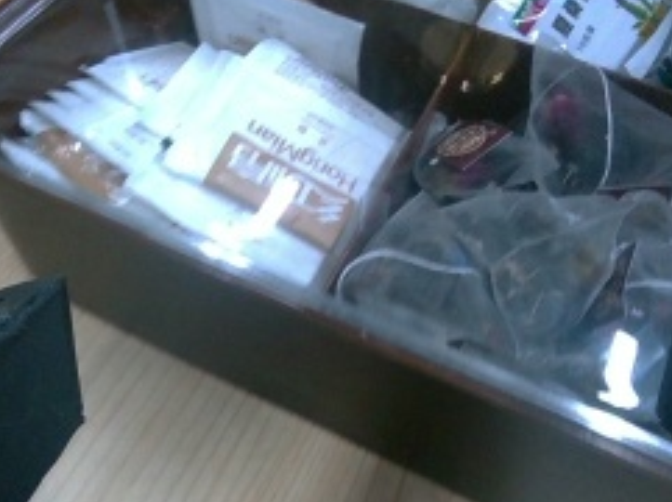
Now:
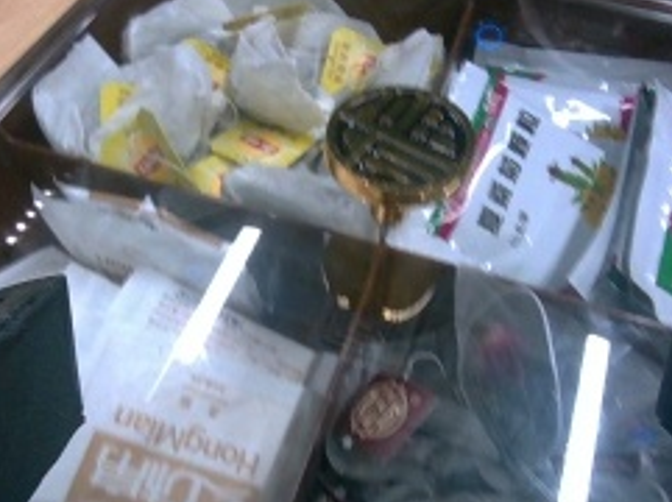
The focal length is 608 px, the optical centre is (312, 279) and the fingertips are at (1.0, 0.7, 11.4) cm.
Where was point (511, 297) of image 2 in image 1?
[579, 71]
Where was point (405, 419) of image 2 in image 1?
[483, 143]
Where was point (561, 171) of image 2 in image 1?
[626, 1]
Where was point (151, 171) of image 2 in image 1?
out of view
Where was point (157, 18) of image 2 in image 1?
out of view
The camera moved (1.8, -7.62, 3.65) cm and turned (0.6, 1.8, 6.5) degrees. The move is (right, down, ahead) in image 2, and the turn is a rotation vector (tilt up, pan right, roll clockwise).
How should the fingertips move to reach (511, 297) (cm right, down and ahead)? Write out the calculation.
Match in image 1: (579, 71)
Lens distortion: small
With the camera's turn undone = (579, 71) rotated by (-0.6, -1.8, -6.5) degrees = (531, 53)
Disparity in y = 53 − 297 = -244 px
Pixels from centre = 53 − 279 = -226 px
Depth = (focal length × move down − pixels from centre × move ahead) / disparity = (608 × (-7.62) − (-226) × 3.65) / (-244) = (-4632.96 − (-824.9)) / (-244) = -3808.06 / (-244) = 15.6 cm
Right of the camera = (x − centre x) × depth / focal length = (511 − 312) × 15.6 / 608 = 5.1 cm
Down from the camera = (y − centre y) × depth / focal length = (297 − 279) × 15.6 / 608 = 0.5 cm
From the fingertips = (right, down, depth) − fingertips = (5.1, 0.5, 15.6) − (1.0, 0.7, 11.4) = (4.1, -0.2, 4.2) cm
Is that point where the fingertips would close? no
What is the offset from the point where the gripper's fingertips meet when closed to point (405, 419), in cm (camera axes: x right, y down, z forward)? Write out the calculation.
Match in image 1: (483, 143)
Lens distortion: small
With the camera's turn undone = (483, 143) rotated by (-0.6, -1.8, -6.5) degrees = (446, 133)
Disparity in y = 133 − 419 = -286 px
Pixels from centre = 133 − 279 = -146 px
Depth = (focal length × move down − pixels from centre × move ahead) / disparity = (608 × (-7.62) − (-146) × 3.65) / (-286) = (-4632.96 − (-532.9)) / (-286) = -4100.06 / (-286) = 14.3 cm
Right of the camera = (x − centre x) × depth / focal length = (405 − 312) × 14.3 / 608 = 2.2 cm
Down from the camera = (y − centre y) × depth / focal length = (419 − 279) × 14.3 / 608 = 3.3 cm
From the fingertips = (right, down, depth) − fingertips = (2.2, 3.3, 14.3) − (1.0, 0.7, 11.4) = (1.2, 2.6, 2.9) cm
Is that point where the fingertips would close? no
